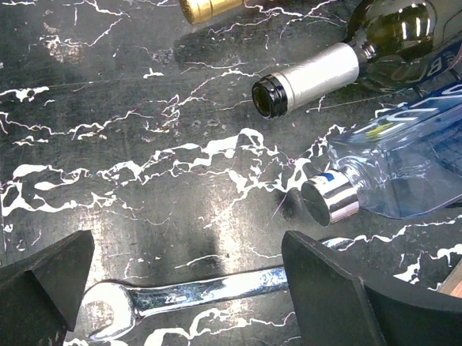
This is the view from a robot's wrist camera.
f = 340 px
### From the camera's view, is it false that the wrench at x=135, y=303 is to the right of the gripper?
yes

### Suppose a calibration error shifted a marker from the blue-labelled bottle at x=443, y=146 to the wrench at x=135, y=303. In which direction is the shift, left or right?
left

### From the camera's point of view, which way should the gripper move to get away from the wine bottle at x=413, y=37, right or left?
left

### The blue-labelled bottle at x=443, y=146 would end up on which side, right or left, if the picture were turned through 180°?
left

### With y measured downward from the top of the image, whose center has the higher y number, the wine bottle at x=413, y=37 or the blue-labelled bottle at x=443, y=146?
the blue-labelled bottle

